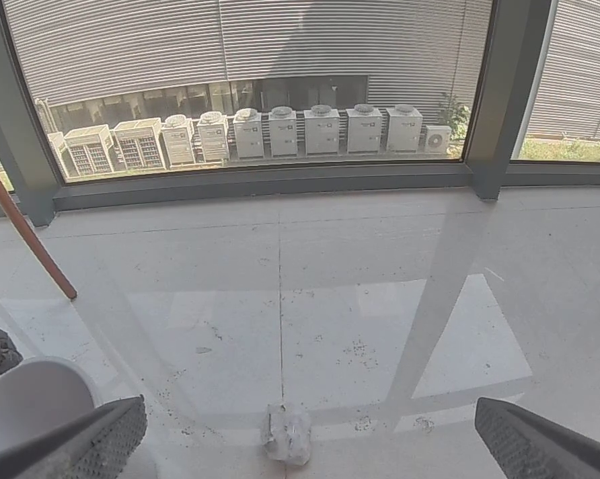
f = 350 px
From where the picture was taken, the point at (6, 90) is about 78.4 centimeters away.
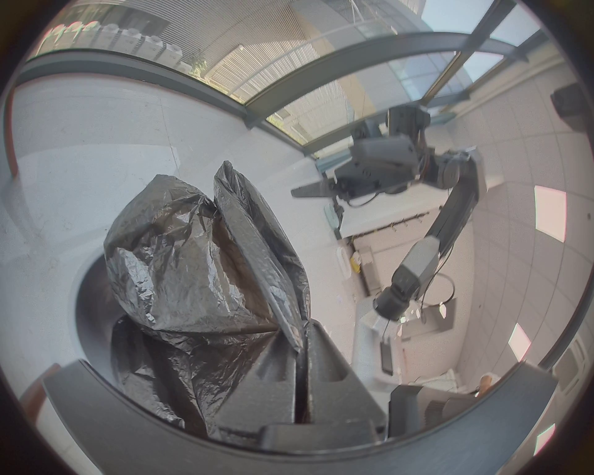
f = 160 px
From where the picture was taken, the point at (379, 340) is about 33.3 centimeters away.
